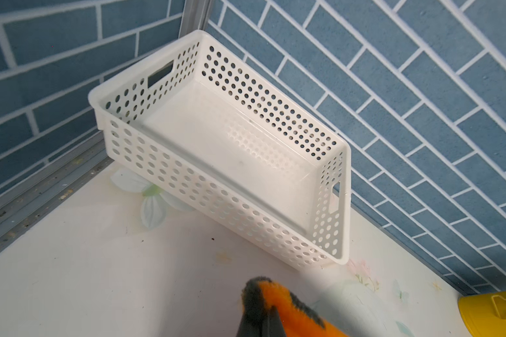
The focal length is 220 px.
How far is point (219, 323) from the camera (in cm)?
25.0
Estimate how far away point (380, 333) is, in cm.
35.5
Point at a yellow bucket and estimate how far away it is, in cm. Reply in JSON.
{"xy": [499, 317], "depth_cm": 43.1}
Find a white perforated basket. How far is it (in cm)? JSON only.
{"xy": [195, 120], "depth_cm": 37.2}
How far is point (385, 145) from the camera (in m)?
0.403
